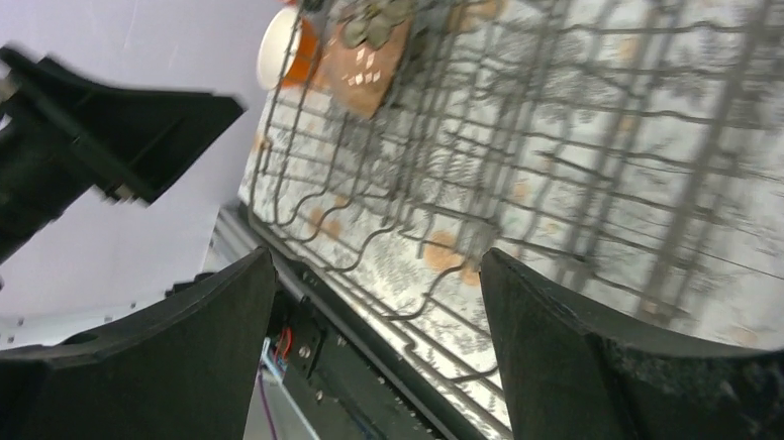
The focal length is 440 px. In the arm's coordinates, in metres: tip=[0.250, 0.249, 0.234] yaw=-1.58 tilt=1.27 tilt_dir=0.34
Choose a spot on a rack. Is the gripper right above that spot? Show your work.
Rack: at (575, 141)
Where the gripper would land: (626, 282)
Offset right in the picture: about -0.022 m
Offset up in the picture: about 0.108 m
Picture right, in the arm's axes = (cos(yaw), sin(yaw)) = (cos(-1.58), sin(-1.58)) = (-0.009, -1.000)
Picture up, in the arm's axes = (-sin(yaw), cos(yaw)) = (1.000, -0.009)
Move = offset right * picture right + offset up * picture up = -0.022 * (-0.009, -1.000) + 0.108 * (1.000, -0.009) = (0.108, 0.021) m
New position = tip + move = (0.250, 0.249) + (0.108, 0.021) = (0.358, 0.270) m
Distance to move = sqrt(0.108^2 + 0.021^2) = 0.110 m
Lined up (within 0.02 m)? 0.110 >= 0.02, so no
